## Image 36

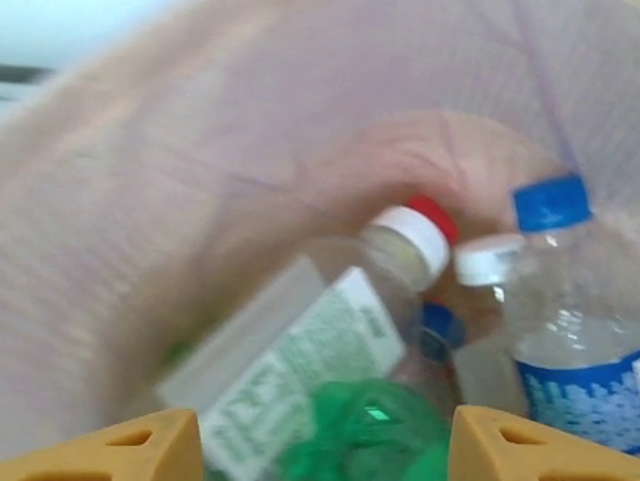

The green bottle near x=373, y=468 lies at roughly twenty-two centimetres from the camera.
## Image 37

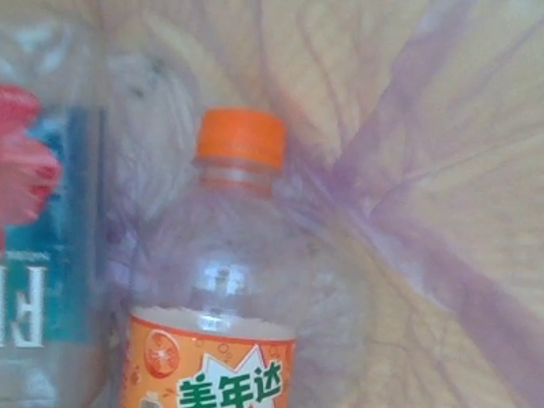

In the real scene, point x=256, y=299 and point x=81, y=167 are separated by seven centimetres, point to point.
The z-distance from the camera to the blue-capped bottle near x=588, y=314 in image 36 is twenty-four centimetres.
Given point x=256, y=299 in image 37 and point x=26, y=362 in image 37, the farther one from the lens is point x=256, y=299 in image 37.
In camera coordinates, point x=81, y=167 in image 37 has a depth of sixteen centimetres.
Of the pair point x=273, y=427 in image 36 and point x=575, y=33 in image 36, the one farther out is point x=273, y=427 in image 36.
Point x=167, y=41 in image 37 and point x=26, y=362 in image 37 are fourteen centimetres apart.
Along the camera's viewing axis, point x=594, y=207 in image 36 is twenty-five centimetres out.
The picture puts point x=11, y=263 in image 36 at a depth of seventeen centimetres.
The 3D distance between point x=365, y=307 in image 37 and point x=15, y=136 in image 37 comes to fourteen centimetres.
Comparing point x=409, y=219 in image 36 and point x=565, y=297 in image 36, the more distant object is point x=409, y=219 in image 36.
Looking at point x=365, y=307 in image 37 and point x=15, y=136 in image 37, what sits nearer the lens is point x=15, y=136 in image 37.
